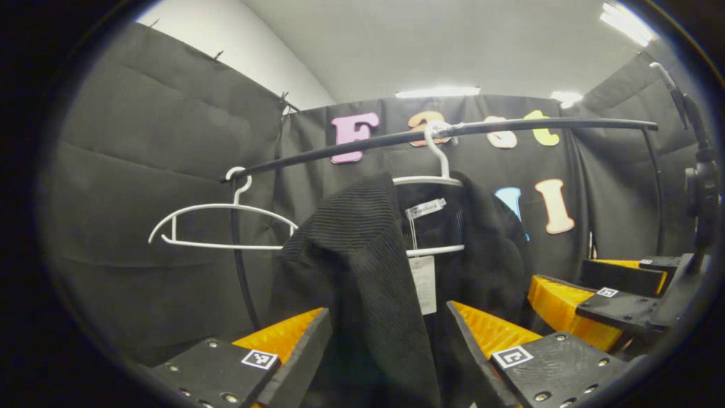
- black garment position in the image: 364,277
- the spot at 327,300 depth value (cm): 19.5
